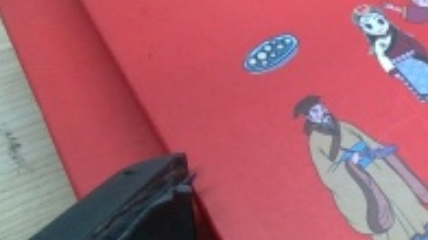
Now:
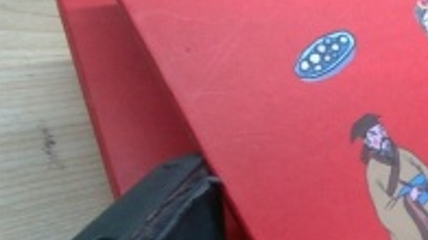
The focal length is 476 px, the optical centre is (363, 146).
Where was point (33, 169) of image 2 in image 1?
[1, 178]
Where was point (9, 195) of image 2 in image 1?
out of view
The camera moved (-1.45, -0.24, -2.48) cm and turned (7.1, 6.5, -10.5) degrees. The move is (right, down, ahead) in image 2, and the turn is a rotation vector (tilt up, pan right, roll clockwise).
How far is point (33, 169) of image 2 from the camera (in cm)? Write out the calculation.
Same point in image 1: (1, 178)
Lens distortion: too large to triangulate
Estimated depth ≈ 13.5 cm
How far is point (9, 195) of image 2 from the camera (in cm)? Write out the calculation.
Same point in image 1: out of view, so can't triangulate
Estimated depth ≈ 12.9 cm
